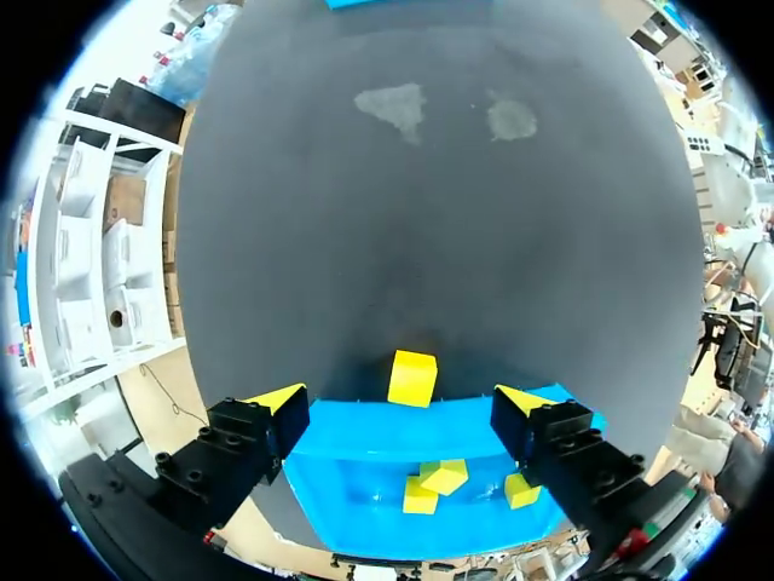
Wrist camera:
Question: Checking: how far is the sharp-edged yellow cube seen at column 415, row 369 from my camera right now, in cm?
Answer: The camera is 17 cm from the sharp-edged yellow cube seen at column 415, row 369.

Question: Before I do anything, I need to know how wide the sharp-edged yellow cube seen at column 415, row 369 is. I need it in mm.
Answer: About 30 mm, judging by the image.

